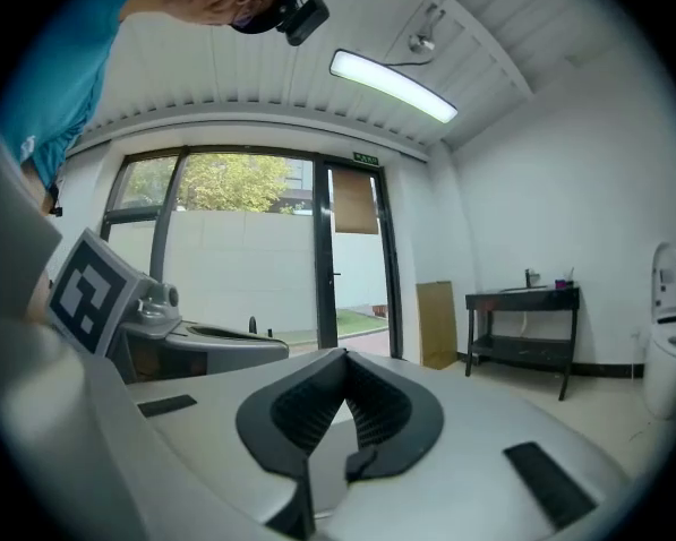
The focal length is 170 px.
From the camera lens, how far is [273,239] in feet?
5.516

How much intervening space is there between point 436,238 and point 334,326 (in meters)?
1.616

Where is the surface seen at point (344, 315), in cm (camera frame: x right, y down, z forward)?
(7.1, 48.0, 179.3)

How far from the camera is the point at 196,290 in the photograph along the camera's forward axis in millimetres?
1390

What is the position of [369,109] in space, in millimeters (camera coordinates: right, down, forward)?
(349, -1842, 1475)

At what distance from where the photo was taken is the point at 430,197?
2.008 metres

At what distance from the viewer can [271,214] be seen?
169.6 cm

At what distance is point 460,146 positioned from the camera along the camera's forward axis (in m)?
1.682

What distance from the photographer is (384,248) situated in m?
2.043

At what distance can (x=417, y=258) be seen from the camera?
1.769 metres

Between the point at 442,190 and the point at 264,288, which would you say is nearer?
the point at 264,288

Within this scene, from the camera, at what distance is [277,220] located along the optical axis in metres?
1.714

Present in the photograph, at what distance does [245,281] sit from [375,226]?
5.218ft

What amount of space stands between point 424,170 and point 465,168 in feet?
1.928

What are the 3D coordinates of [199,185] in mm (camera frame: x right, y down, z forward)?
(-1527, -926, 1459)

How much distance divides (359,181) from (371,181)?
19.6 centimetres

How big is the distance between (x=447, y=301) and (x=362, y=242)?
1247mm

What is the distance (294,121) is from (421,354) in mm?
2832

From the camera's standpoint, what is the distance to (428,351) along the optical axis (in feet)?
5.290

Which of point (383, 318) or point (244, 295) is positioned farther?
point (383, 318)
